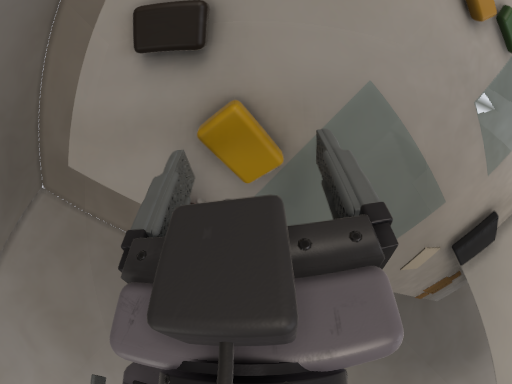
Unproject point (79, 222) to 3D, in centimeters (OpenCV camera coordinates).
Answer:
(-135.2, 23.4, 127.4)

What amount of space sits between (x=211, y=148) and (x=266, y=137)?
46 mm

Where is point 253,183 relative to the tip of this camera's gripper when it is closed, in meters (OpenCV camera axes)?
(0.001, 0.019, 0.071)

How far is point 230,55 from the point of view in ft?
0.459

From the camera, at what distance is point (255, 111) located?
0.567 ft

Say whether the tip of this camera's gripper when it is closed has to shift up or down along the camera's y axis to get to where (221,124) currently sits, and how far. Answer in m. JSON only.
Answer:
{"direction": "up", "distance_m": 0.024}

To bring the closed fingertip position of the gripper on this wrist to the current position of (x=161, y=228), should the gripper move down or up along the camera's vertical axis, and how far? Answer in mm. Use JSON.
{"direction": "down", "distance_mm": 47}

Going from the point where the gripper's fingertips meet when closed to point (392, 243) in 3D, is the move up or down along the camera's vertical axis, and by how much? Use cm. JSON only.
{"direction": "down", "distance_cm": 4.7}

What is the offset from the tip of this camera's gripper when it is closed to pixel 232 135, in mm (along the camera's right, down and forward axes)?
(-15, -17, 10)

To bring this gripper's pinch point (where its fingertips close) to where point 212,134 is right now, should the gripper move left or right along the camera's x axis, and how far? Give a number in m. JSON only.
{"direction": "left", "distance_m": 0.031}

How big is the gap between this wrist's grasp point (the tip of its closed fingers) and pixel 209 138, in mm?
39

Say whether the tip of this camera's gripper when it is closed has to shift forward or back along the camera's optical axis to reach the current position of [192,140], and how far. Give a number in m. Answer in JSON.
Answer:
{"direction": "forward", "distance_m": 0.034}

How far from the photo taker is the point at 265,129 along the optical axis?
0.185 meters

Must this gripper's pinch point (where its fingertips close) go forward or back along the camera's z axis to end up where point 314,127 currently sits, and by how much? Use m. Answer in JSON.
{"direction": "forward", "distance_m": 0.027}

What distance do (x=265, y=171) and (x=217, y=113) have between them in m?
0.065

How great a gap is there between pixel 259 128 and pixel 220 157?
4.1 cm

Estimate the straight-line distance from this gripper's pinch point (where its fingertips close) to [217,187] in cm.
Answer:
8.6

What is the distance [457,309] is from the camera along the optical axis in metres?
1.096

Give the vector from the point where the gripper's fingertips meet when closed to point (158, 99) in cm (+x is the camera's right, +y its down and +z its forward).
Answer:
(-7.9, -5.1, 0.4)

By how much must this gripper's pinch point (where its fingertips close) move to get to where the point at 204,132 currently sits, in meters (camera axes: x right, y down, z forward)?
(-0.037, -0.019, 0.008)
